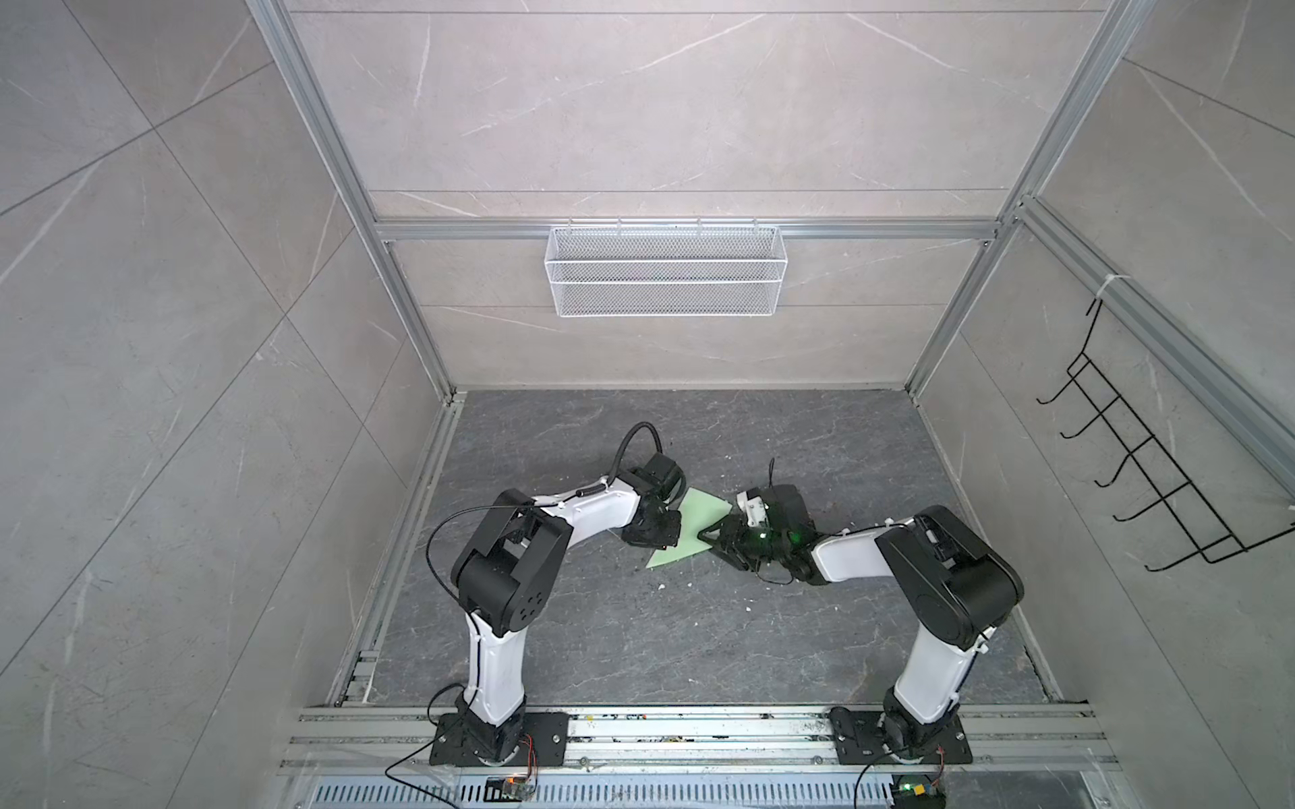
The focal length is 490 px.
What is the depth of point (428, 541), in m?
0.500
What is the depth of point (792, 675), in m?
0.814
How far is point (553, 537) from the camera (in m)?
0.514
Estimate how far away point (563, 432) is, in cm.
114.8
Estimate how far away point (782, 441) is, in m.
1.130
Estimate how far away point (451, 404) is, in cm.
123.2
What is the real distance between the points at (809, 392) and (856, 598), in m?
0.527
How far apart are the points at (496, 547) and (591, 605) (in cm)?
41.1
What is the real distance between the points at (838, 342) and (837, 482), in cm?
34.8
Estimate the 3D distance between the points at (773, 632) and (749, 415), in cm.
50.5
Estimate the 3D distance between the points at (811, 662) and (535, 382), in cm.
88.8
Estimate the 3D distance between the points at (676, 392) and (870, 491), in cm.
50.0
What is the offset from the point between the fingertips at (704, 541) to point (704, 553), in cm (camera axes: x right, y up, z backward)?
0.0, -2.3, -0.2
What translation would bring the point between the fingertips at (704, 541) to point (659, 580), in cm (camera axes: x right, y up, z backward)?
-8.6, -6.7, 2.8
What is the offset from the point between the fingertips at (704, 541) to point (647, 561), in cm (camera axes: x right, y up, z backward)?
-10.9, -3.7, 0.8
